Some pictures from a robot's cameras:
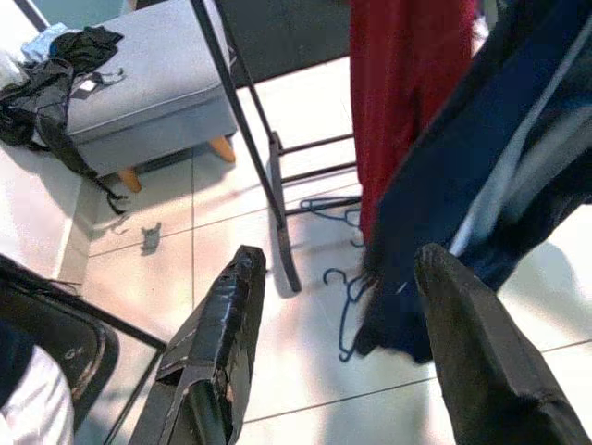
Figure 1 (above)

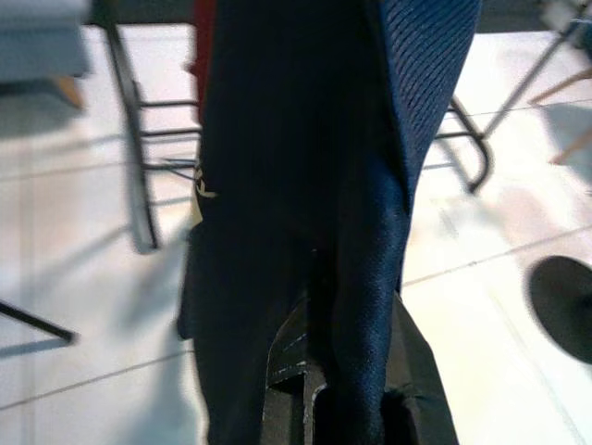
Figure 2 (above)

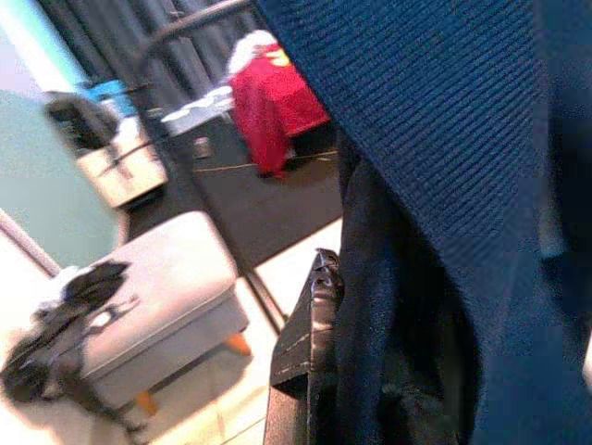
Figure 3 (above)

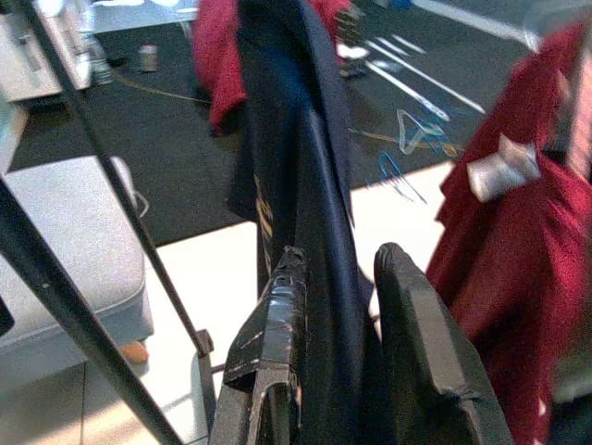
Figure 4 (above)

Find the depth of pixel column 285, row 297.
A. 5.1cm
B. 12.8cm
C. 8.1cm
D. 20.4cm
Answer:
C.
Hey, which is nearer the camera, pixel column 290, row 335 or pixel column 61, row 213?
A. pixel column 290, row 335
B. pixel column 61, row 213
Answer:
A.
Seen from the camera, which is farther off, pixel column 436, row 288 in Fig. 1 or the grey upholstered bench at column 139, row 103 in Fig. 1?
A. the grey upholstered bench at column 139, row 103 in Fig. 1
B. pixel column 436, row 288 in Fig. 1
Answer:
A.
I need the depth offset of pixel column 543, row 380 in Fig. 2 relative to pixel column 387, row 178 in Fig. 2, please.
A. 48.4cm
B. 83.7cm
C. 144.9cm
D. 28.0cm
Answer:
B.
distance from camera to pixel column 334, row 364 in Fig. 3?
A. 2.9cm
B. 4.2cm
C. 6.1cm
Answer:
C.
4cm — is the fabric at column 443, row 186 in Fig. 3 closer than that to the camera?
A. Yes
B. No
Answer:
B.
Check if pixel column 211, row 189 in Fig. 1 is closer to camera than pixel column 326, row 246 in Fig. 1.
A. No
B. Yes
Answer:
A.
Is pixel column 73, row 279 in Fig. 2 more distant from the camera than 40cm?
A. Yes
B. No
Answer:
A.
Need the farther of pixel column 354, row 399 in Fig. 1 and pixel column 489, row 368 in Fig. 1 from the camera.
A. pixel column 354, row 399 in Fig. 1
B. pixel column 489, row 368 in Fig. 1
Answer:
A.
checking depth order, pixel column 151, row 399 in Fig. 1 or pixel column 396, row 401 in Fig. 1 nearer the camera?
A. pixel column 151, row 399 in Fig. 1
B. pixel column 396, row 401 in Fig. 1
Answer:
A.
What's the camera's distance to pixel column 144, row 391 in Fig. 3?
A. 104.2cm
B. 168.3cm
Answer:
A.
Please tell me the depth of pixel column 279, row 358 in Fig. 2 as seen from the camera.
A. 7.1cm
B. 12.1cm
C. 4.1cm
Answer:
A.
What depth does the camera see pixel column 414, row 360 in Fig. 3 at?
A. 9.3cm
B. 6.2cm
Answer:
B.
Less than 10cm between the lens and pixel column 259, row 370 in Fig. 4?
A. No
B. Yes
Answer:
B.
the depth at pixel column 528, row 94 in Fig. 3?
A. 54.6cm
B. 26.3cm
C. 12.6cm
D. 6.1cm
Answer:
D.
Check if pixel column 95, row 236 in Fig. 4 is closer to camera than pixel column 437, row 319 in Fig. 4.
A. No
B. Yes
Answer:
A.
